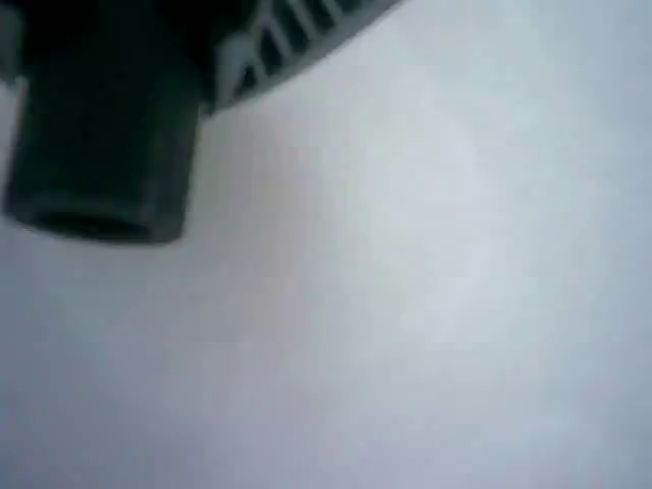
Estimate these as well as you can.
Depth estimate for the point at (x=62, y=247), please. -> ~152 mm.
